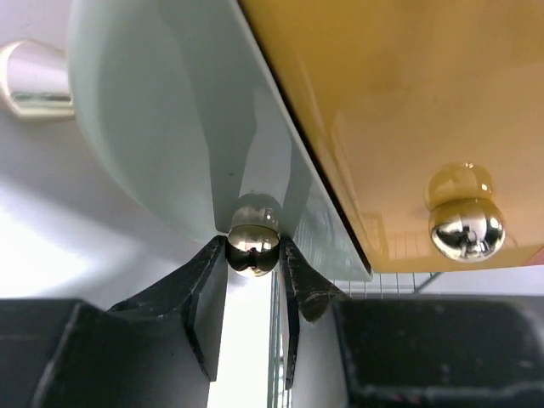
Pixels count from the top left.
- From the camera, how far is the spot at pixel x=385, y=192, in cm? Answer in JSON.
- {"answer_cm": 11.2}
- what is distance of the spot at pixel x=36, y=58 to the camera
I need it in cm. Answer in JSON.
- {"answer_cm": 11.5}
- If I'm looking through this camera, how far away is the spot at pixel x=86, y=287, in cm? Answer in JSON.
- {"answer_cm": 13.1}
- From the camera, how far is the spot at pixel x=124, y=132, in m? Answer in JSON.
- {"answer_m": 0.098}
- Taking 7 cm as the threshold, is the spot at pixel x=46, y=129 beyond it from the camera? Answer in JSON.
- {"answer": true}
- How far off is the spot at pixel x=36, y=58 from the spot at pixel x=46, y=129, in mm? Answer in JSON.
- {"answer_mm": 24}
